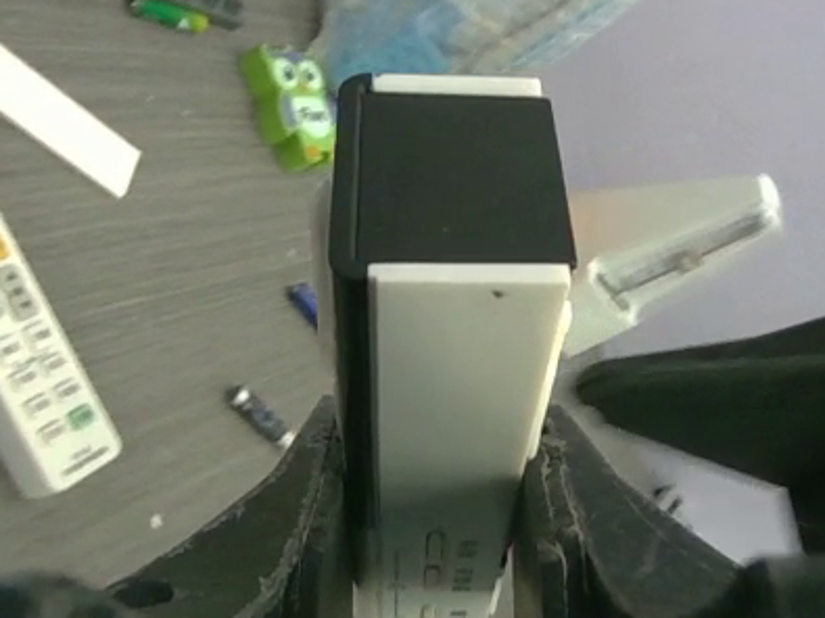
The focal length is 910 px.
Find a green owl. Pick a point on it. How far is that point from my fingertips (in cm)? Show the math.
Where the fingertips would meet: pixel (448, 420), depth ≈ 14.9 cm
Green owl: pixel (287, 82), depth ≈ 50.9 cm
Ahead = object depth - fingertip depth = 50.9 - 14.9 = 36.0 cm
Right of the fingertips ≈ -9.9 cm
Down from the fingertips ≈ -14.6 cm
Straight-line distance = sqrt(ahead^2 + right^2 + down^2) = sqrt(36.0^2 + (-9.9)^2 + (-14.6)^2) = 40.1 cm
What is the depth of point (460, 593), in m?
0.13
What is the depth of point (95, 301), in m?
0.38
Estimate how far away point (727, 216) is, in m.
0.65
